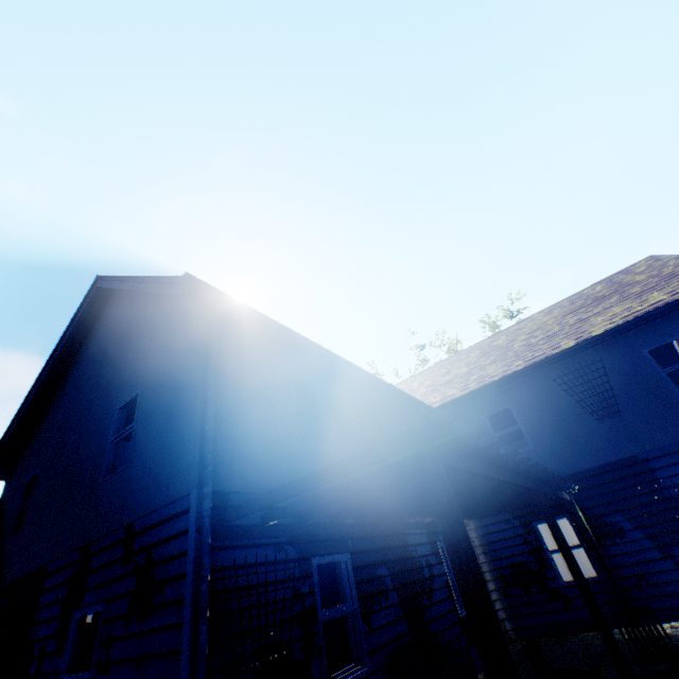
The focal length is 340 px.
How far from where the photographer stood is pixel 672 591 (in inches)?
320

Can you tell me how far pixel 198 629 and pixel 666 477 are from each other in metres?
11.4

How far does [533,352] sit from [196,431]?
39.1 feet

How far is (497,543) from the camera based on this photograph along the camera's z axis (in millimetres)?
10586

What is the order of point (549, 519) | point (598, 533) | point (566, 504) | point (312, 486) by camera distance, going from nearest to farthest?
point (312, 486) → point (549, 519) → point (598, 533) → point (566, 504)

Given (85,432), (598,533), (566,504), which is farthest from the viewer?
(566,504)

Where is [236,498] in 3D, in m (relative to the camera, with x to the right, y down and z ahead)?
(-1.50, 2.30, 4.93)

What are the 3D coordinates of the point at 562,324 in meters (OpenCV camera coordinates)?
(8.91, -0.61, 13.55)

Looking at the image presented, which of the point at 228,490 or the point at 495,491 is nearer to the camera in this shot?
the point at 228,490

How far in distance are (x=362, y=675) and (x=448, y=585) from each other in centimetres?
411

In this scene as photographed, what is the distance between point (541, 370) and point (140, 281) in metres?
12.3

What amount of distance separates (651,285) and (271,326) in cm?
1335

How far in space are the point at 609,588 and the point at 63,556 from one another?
1256 centimetres

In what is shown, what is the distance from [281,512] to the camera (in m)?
4.89

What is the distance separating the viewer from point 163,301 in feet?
26.1

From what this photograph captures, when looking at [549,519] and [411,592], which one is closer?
[549,519]

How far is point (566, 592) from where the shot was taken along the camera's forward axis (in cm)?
924

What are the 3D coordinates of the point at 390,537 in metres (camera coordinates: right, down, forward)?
(1.13, 4.34, 7.45)

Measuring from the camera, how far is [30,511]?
8211 mm

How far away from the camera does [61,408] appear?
9.85m

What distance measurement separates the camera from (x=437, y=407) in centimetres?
1295

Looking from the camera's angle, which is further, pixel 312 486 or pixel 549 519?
pixel 549 519

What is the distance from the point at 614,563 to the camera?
29.1 ft
